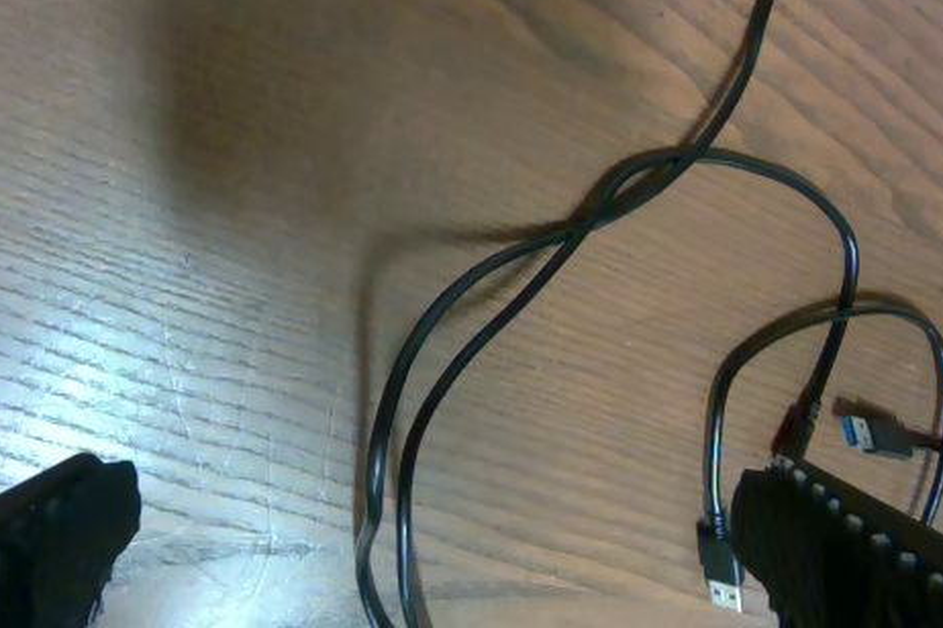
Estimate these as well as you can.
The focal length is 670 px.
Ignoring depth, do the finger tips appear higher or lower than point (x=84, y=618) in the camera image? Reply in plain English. The finger tips are higher in the camera image.
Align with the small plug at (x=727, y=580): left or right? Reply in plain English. Looks like right.
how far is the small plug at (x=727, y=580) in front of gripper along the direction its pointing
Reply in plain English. I'd say 113 mm.
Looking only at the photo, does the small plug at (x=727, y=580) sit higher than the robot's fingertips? No.
